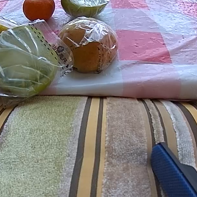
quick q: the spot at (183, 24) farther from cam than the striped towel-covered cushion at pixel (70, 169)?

Yes.

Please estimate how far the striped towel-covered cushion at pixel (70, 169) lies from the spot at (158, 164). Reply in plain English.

From the striped towel-covered cushion at pixel (70, 169) to the spot at (158, 164) it is 0.048 meters.

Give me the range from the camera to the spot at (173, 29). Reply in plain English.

Along the camera's viewing axis, the spot at (173, 29) is 0.235 meters out.

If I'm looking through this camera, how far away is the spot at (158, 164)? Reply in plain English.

The camera sees the spot at (158, 164) at a depth of 0.102 meters.

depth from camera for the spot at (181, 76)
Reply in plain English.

The estimated depth of the spot at (181, 76) from the camera is 0.180 meters.

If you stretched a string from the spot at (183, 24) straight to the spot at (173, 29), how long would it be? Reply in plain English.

The spot at (183, 24) and the spot at (173, 29) are 0.025 meters apart.

